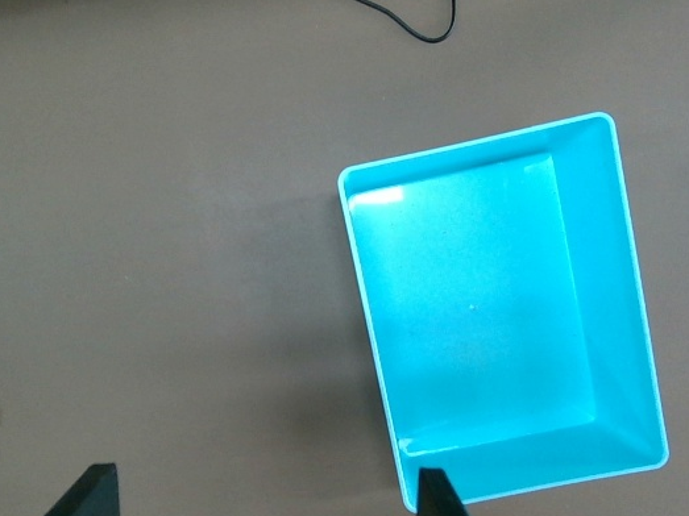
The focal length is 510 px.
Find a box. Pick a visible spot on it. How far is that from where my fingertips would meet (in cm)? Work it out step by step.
Where the fingertips would meet: pixel (272, 481), depth ~ 16.4 cm
Box: pixel (486, 307), depth ~ 54.3 cm
Forward = object depth - fingertip depth = 54.3 - 16.4 = 37.9 cm
Right of the fingertips ~ 20.3 cm
Down from the fingertips ~ -4.7 cm
Straight-line distance = sqrt(forward**2 + right**2 + down**2) = sqrt(37.9**2 + 20.3**2 + (-4.7)**2) = 43.3 cm
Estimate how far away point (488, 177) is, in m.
0.534
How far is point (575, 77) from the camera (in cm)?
52.8
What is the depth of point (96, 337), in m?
0.568
